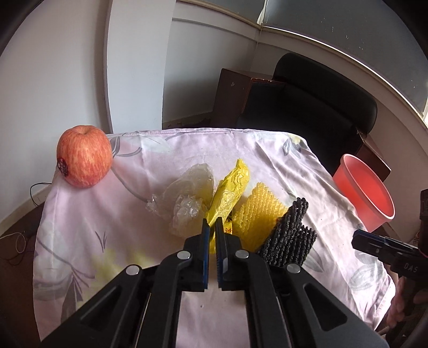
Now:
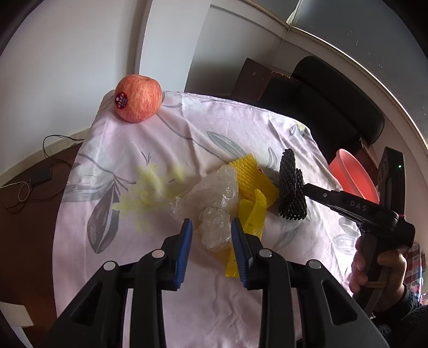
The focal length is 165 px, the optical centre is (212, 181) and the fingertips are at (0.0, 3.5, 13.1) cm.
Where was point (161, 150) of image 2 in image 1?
[116, 226]
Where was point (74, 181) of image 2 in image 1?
[36, 276]
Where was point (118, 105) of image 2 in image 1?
[62, 173]
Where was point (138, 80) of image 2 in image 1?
[73, 138]
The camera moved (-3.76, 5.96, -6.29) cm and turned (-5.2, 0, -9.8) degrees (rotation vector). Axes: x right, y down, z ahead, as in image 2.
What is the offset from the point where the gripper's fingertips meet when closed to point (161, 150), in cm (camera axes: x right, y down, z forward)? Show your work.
Same point in image 1: (116, 226)
Lens distortion: too large to triangulate
Depth by eye ~ 21.8 cm
Right of the camera ~ -7.1 cm
Down from the camera ~ -4.3 cm
Offset = (right, down, depth) - fingertips = (-7.1, -4.3, 21.8) - (0.0, 3.5, 13.1) = (-7.1, -7.8, 8.7) cm
Is that point where the fingertips would close? no
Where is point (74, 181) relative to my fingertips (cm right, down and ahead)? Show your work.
Same point in image 1: (36, 276)
Lens distortion: too large to triangulate
Depth by eye ~ 14.2 cm
Right of the camera ~ -16.1 cm
Down from the camera ~ -0.1 cm
Offset = (right, down, depth) - fingertips = (-16.1, -0.1, 14.2) - (0.0, 3.5, 13.1) = (-16.1, -3.6, 1.1) cm
Is that point where the fingertips would close? no
